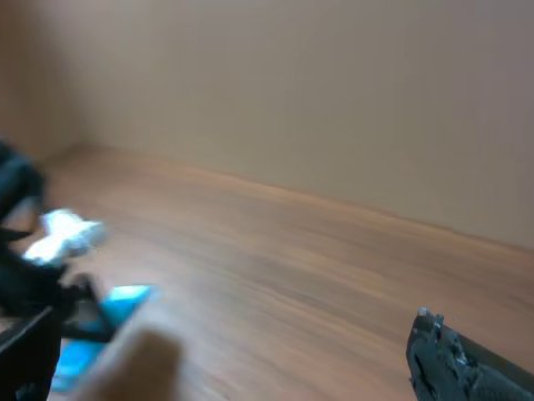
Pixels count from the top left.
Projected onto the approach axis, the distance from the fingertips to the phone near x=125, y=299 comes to 24cm.
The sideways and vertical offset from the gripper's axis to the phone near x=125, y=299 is 12cm to the left and 19cm down.
